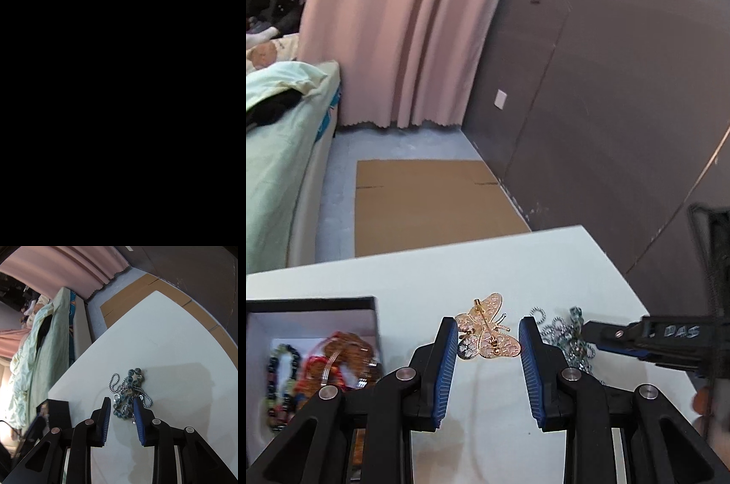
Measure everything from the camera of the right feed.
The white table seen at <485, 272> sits 27.0 centimeters from the camera.
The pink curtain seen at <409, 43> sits 103.2 centimeters from the camera.
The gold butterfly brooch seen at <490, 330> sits 12.4 centimeters from the camera.
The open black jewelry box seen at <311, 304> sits 13.8 centimeters from the camera.
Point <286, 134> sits 39.1 centimeters from the camera.
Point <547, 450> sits 15.4 centimeters from the camera.
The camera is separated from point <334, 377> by 13.1 centimeters.
